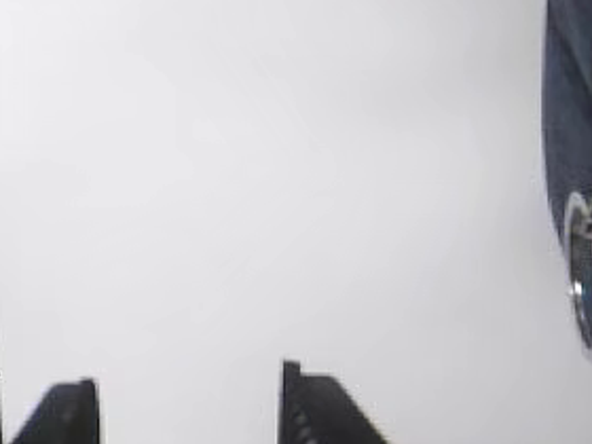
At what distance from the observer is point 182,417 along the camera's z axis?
25.9 cm

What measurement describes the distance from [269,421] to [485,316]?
59 millimetres

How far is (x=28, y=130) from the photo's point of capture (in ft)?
1.06

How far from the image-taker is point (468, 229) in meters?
0.28

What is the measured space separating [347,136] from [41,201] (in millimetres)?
93

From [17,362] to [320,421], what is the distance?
18.8cm

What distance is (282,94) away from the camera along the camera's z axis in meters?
0.32

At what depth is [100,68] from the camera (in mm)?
336

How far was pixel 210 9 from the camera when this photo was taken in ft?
1.13

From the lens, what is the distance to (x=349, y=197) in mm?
289

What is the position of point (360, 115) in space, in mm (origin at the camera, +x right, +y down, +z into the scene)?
(19, -31, 305)

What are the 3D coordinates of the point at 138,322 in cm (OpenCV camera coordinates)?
(-4.2, 2.7, 27.6)

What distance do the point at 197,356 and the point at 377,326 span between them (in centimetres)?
4.7

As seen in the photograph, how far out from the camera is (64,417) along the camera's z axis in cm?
10.1

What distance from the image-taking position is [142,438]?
0.26m

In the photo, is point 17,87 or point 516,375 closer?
point 516,375

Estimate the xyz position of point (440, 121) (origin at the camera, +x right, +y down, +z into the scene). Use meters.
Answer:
(0.041, -0.028, 0.298)

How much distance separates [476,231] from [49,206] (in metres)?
0.12

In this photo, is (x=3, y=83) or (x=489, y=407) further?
(x=3, y=83)

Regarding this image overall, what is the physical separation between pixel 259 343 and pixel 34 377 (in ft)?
0.20

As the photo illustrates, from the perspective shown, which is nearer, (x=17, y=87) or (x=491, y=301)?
(x=491, y=301)
